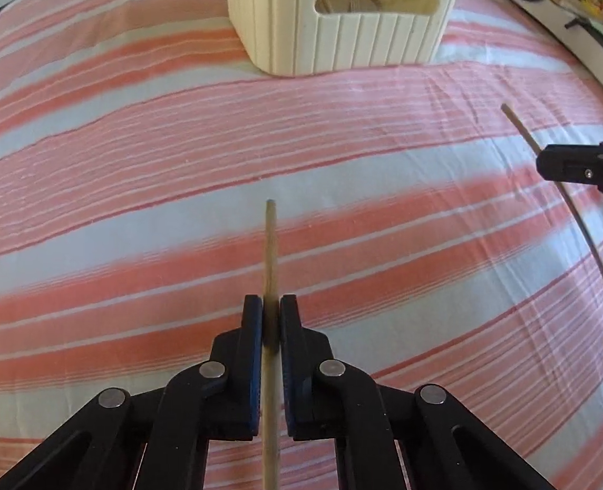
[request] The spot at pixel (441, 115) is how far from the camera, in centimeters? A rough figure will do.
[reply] roughly 20cm
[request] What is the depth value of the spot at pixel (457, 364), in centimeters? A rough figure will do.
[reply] roughly 13cm
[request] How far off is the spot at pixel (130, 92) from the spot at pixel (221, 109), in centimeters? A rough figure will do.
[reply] roughly 7cm
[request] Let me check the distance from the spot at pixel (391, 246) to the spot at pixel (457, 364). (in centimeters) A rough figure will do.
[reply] roughly 7cm
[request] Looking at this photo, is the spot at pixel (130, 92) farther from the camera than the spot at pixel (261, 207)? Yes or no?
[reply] yes
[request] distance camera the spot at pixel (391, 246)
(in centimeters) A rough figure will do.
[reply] roughly 16cm
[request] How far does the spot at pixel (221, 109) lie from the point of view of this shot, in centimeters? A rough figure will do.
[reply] roughly 18cm
